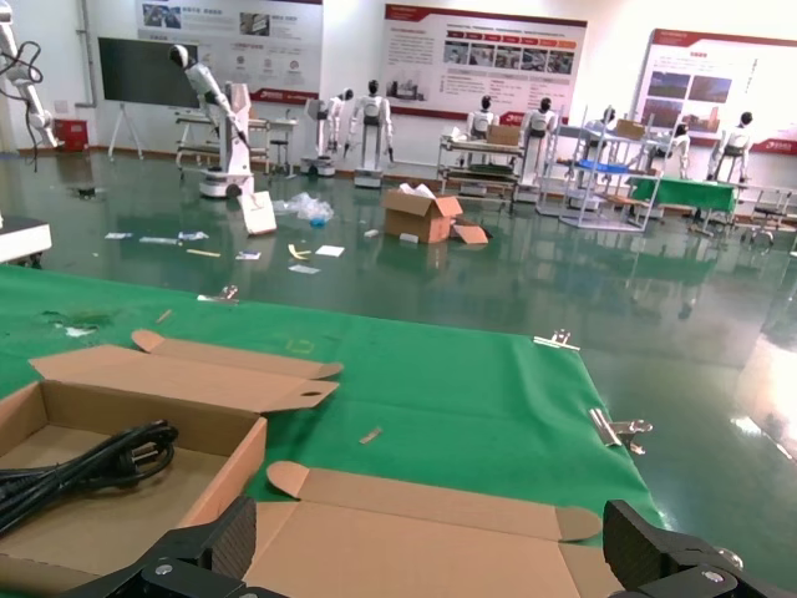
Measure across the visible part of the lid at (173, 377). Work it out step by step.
True size ≈ 32.2 cm
Edges: (45, 357), (321, 400)
Size in pixels = √((321 − 45)² + (400 − 357)²) = 279 px
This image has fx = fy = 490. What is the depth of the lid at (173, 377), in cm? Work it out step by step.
Distance = focal length × true size / size in pixels = 490 × 32.2 / 279 = 56.6 cm
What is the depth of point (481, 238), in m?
4.837
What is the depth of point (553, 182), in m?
6.950
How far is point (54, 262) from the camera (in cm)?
316.4
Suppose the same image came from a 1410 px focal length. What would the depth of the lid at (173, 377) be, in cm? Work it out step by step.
Distance = focal length × true size / size in pixels = 1410 × 32.2 / 279 = 162.7 cm
